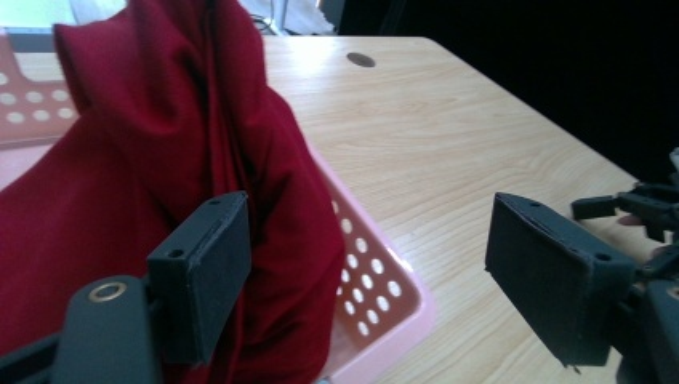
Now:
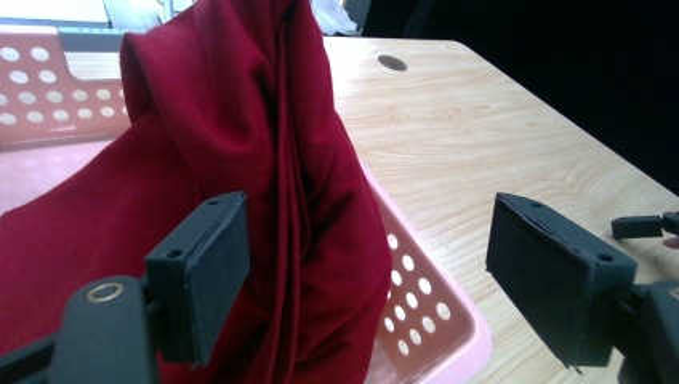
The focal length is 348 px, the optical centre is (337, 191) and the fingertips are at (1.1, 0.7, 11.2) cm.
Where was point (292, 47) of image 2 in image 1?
[217, 33]
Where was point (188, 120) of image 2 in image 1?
[119, 108]
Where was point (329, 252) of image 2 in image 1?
[273, 232]
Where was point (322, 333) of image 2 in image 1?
[274, 314]
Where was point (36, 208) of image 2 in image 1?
out of view
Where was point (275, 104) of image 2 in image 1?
[205, 88]
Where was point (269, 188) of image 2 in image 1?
[203, 169]
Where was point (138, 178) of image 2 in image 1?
[82, 173]
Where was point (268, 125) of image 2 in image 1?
[198, 108]
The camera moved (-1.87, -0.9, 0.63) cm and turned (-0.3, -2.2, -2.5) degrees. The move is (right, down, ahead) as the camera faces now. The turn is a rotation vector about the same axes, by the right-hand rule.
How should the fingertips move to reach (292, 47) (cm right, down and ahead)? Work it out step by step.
In image 1: (217, 33)
Lens distortion: small
Without the rotation = (217, 33) rotated by (0.3, 2.2, 2.5) degrees = (238, 28)
Parallax in x = 238 - 292 = -54 px
Pixels from centre = 238 - 337 = -99 px
Depth = (focal length * move right - pixels from centre * move ahead) / parallax = (348 * (-1.87) - (-99) * 0.63) / (-54) = (-650.76 - (-62.37)) / (-54) = -588.39 / (-54) = 10.9 cm
Right of the camera = (x - centre x) * depth / focal length = (292 - 337) * 10.9 / 348 = -1.4 cm
Down from the camera = (y - centre y) * depth / focal length = (47 - 191) * 10.9 / 348 = -4.5 cm
Offset = (right, down, depth) - fingertips = (-1.4, -4.5, 10.9) - (1.1, 0.7, 11.2) = (-2.5, -5.2, -0.3) cm
Would closing now pinch that exact spot? no
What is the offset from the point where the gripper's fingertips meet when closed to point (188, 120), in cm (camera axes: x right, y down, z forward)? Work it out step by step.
In image 1: (119, 108)
Lens distortion: small
Without the rotation = (119, 108) rotated by (0.3, 2.2, 2.5) degrees = (141, 99)
Parallax in x = 141 - 188 = -47 px
Pixels from centre = 141 - 337 = -196 px
Depth = (focal length * move right - pixels from centre * move ahead) / parallax = (348 * (-1.87) - (-196) * 0.63) / (-47) = (-650.76 - (-123.48)) / (-47) = -527.28 / (-47) = 11.2 cm
Right of the camera = (x - centre x) * depth / focal length = (188 - 337) * 11.2 / 348 = -4.8 cm
Down from the camera = (y - centre y) * depth / focal length = (120 - 191) * 11.2 / 348 = -2.3 cm
Offset = (right, down, depth) - fingertips = (-4.8, -2.3, 11.2) - (1.1, 0.7, 11.2) = (-5.9, -3.0, 0.0) cm
Would closing now pinch that exact spot? no
